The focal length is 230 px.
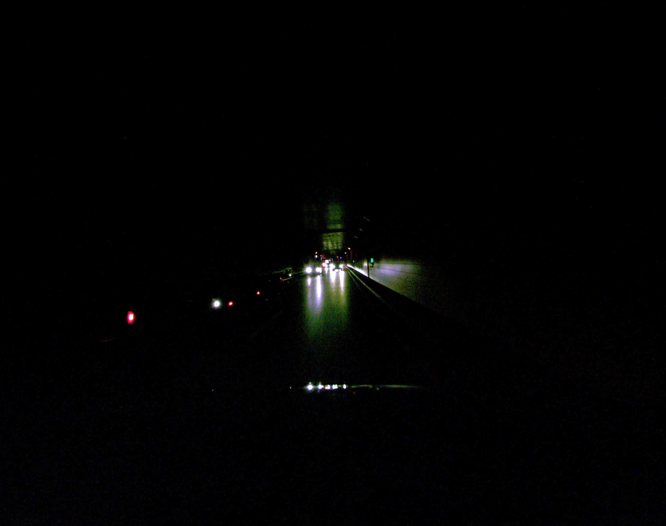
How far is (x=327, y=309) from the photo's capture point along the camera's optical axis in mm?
8414

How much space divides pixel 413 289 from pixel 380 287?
541cm

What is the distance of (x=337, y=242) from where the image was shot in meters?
36.5

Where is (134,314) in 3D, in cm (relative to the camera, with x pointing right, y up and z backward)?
(-238, -58, -278)

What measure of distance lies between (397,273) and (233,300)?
21.0 feet

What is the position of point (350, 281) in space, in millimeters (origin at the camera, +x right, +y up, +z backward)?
(1311, -1295, -18909)

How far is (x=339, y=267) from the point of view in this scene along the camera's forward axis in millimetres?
43243

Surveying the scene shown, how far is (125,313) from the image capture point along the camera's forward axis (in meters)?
2.58

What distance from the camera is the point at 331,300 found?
1025 centimetres

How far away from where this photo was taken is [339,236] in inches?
1087

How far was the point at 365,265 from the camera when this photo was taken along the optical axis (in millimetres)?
21980

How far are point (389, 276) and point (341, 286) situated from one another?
499cm

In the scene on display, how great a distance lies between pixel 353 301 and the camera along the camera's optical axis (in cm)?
962

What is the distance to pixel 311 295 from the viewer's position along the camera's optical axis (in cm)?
1209

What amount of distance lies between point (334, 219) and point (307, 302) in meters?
8.06

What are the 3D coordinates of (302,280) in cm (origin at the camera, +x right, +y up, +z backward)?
(-302, -143, -2250)
